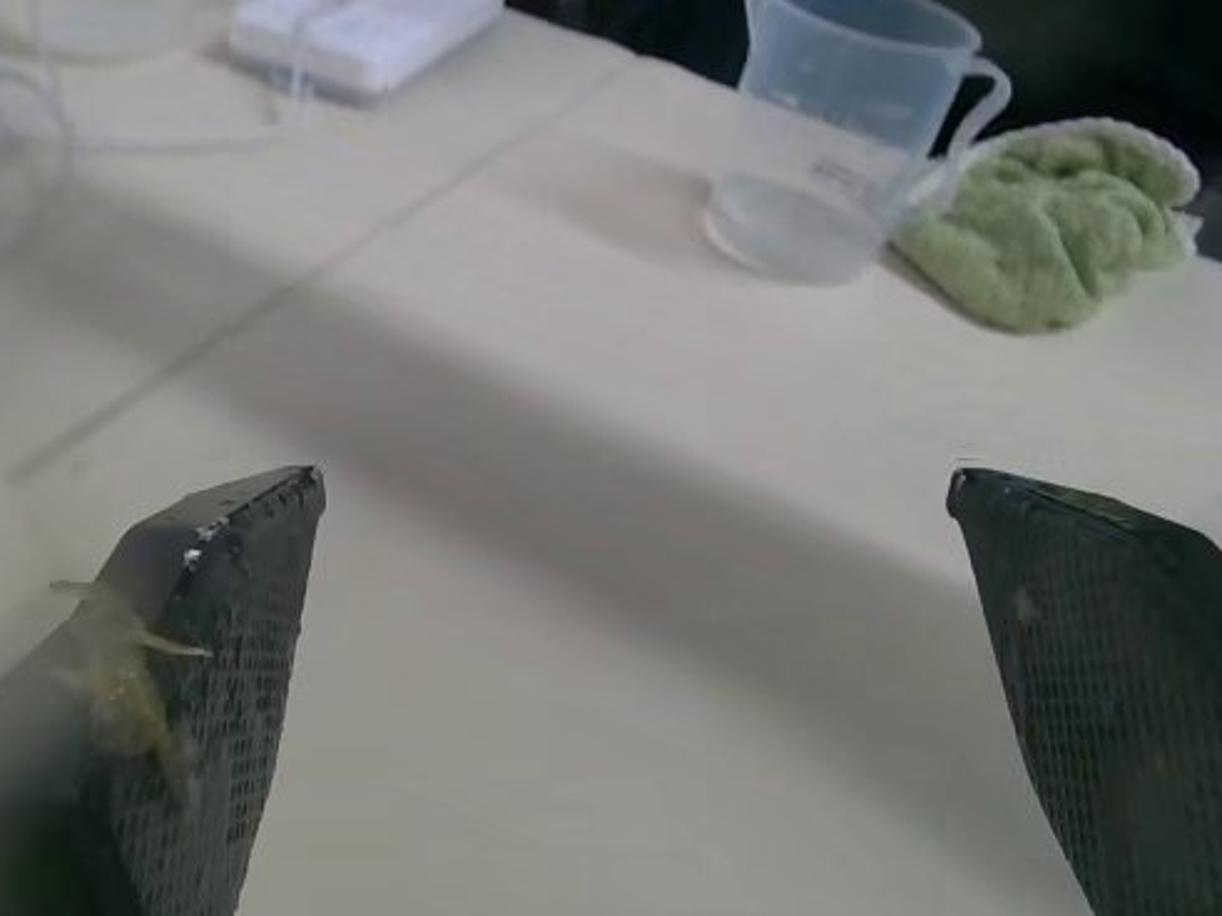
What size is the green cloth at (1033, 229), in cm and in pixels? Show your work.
Actual size: about 13.0 cm
Endpoints: (937, 287), (1172, 147)
Size in pixels = sqrt((1172 - 937)^2 + (287 - 147)^2) = 274 px
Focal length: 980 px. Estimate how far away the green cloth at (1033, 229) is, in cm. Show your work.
Depth = focal length * actual size / size in pixels = 980 * 13.0 / 274 = 46.5 cm
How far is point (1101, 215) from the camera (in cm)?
43.7
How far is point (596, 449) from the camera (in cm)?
32.1
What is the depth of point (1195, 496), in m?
0.378
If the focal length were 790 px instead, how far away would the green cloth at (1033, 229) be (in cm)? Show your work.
Depth = focal length * actual size / size in pixels = 790 * 13.0 / 274 = 37.5 cm
